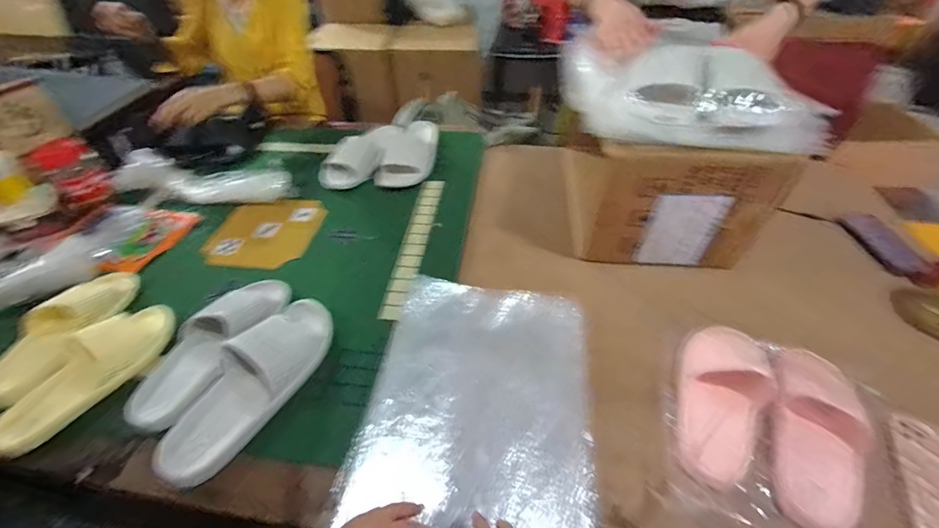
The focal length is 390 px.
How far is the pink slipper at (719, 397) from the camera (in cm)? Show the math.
Edge pixels: (742, 332), (690, 474)
True span across the line of sight: about 21.2 cm
Span in pixels = sqrt((742 - 690)^2 + (474 - 332)^2) = 151 px
Depth = focal length * true span / span in pixels = 390 * 21.2 / 151 = 54.8 cm
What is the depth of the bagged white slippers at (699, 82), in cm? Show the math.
Edge pixels: (560, 92), (837, 112)
True span across the line of sight: about 44.1 cm
Span in pixels = sqrt((837 - 560)^2 + (112 - 92)^2) = 278 px
Depth = focal length * true span / span in pixels = 390 * 44.1 / 278 = 61.9 cm
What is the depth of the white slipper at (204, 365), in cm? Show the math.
Edge pixels: (270, 279), (130, 425)
True span across the line of sight: about 31.7 cm
Span in pixels = sqrt((270 - 130)^2 + (425 - 279)^2) = 202 px
Depth = focal length * true span / span in pixels = 390 * 31.7 / 202 = 61.2 cm
